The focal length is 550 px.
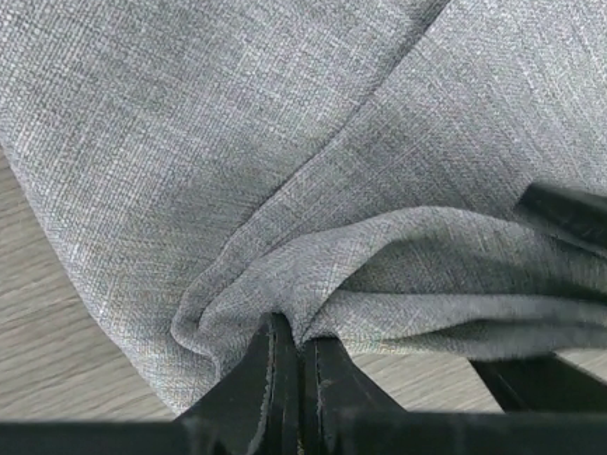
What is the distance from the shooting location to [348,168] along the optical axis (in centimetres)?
14.5

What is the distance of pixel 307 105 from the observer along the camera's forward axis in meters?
0.140

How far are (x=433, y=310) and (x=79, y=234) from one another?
0.296 feet

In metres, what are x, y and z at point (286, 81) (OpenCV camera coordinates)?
(-0.004, -0.036, 0.137)

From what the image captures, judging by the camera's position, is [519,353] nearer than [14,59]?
No

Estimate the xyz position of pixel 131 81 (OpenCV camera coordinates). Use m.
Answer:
(-0.040, -0.033, 0.129)

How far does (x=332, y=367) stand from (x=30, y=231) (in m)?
0.087

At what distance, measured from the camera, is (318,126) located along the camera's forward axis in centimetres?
14.2

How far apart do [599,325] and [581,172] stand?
4.5 cm

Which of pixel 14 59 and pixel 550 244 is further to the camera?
pixel 550 244

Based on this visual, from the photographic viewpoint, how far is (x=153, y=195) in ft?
0.452

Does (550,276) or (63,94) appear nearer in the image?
(63,94)

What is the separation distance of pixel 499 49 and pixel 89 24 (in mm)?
100

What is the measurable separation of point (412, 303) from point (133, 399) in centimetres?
9.0

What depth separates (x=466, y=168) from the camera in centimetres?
15.0

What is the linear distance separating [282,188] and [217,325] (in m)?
0.040

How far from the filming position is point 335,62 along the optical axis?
13.8cm

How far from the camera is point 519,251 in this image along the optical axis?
0.143 meters

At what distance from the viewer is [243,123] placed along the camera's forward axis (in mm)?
138

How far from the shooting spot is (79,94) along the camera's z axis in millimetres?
126

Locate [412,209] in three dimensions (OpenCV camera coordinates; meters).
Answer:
(0.028, -0.004, 0.140)
